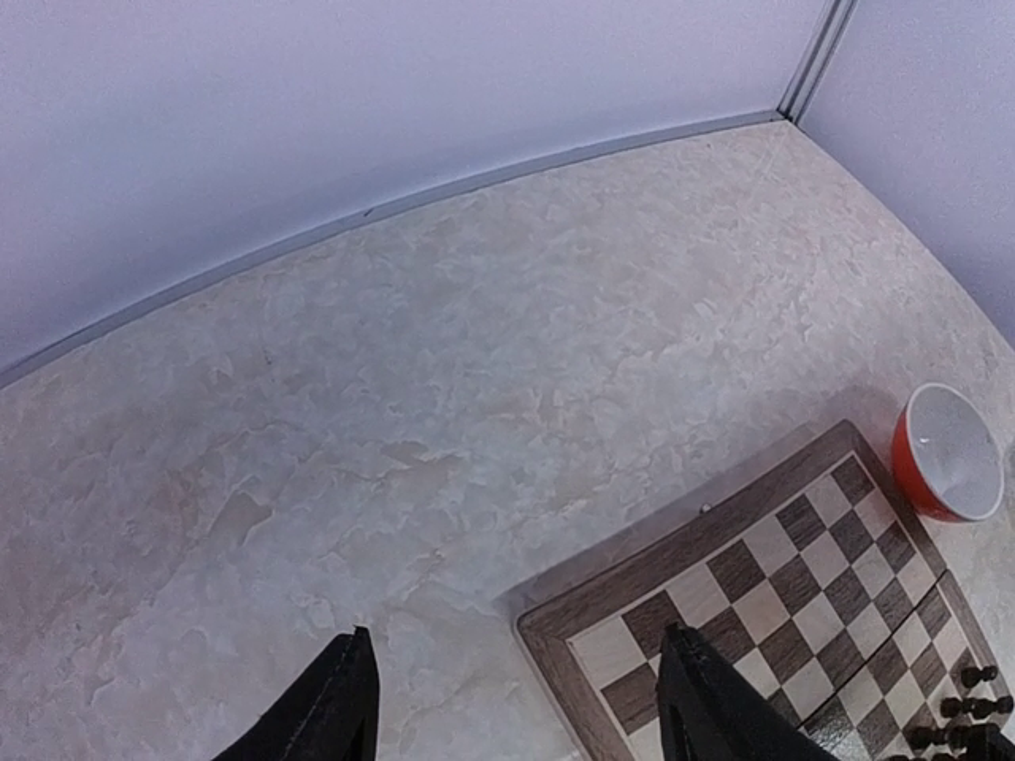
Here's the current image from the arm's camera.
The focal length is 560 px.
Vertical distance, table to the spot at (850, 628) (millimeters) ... 26
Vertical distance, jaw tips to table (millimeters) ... 216
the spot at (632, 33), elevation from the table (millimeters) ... 117
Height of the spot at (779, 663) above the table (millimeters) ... 26
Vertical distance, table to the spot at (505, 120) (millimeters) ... 34
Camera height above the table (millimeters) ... 322
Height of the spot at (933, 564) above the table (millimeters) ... 26
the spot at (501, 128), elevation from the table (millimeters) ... 26
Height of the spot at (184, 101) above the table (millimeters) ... 137
